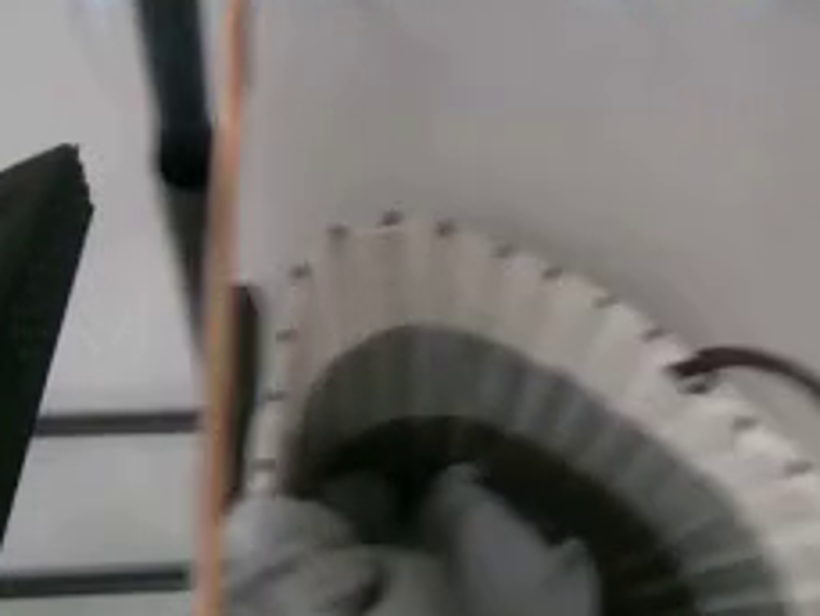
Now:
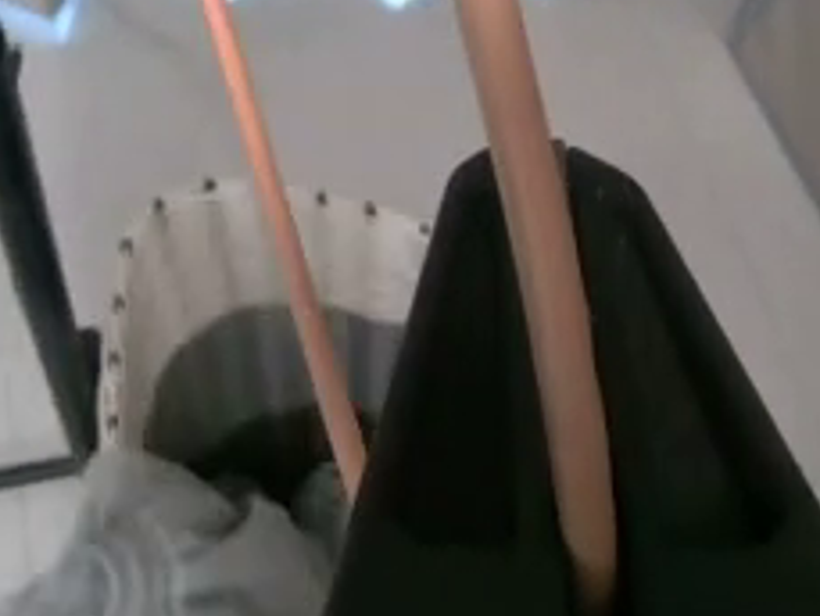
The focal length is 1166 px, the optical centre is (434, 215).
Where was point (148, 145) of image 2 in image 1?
[326, 101]
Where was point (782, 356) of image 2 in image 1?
out of view
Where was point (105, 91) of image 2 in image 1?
[291, 38]
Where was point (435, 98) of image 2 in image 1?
[623, 92]
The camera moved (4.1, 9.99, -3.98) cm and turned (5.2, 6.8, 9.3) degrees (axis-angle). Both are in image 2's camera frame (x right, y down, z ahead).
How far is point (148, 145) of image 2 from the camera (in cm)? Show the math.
Same point in image 1: (326, 101)
Lens distortion: small
Corrected for the turn = (326, 101) rotated by (-5.2, -6.8, -9.3) degrees = (177, 236)
Shift in y = 236 - 145 = 91 px
Pixels from centre = 236 - 215 = 21 px
Depth = (focal length * move down - pixels from centre * move ahead) / shift = (1166 * 9.99 - 21 * (-3.98)) / 91 = (11648.34 - (-83.58)) / 91 = 11731.92 / 91 = 128.9 cm
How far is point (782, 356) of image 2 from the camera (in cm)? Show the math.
Same point in image 1: out of view, so can't triangulate
Depth ≈ 129.4 cm
